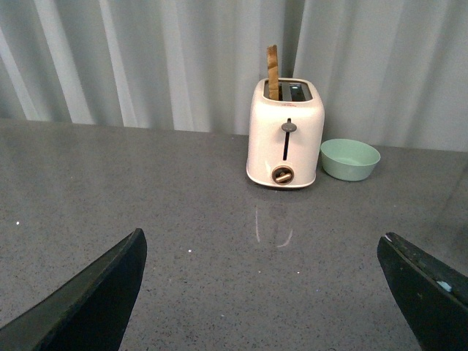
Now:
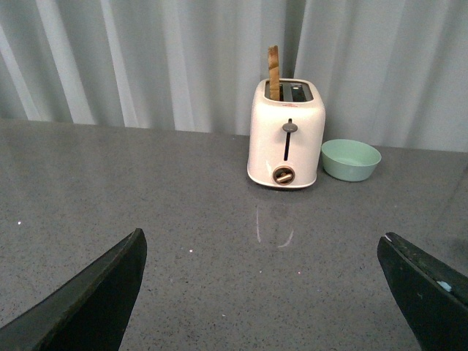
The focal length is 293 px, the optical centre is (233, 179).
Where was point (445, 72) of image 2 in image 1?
[444, 71]
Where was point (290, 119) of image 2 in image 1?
[289, 119]
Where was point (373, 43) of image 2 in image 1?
[372, 42]
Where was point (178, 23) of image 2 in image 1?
[177, 23]
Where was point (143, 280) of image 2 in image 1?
[143, 280]
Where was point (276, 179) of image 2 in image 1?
[275, 179]
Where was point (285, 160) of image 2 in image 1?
[284, 160]
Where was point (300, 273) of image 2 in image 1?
[299, 273]
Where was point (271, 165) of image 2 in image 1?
[270, 165]
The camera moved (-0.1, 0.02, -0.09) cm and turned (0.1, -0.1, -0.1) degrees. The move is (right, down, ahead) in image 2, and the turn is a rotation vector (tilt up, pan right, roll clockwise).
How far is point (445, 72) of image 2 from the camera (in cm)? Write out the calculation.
Same point in image 1: (444, 71)
Lens distortion: small
Corrected for the turn = (444, 71) rotated by (-0.1, 0.1, 0.1) degrees = (445, 72)
Shift in x = 445 - 445 = 0 px, too small to triangulate
Estimated depth ≈ 62.8 cm
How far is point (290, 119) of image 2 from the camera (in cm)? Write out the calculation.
Same point in image 1: (289, 119)
Lens distortion: small
Corrected for the turn = (289, 119) rotated by (-0.1, 0.1, 0.1) degrees = (290, 120)
Shift in y = 120 - 119 = 1 px, too small to triangulate
Estimated depth ≈ 47.7 cm
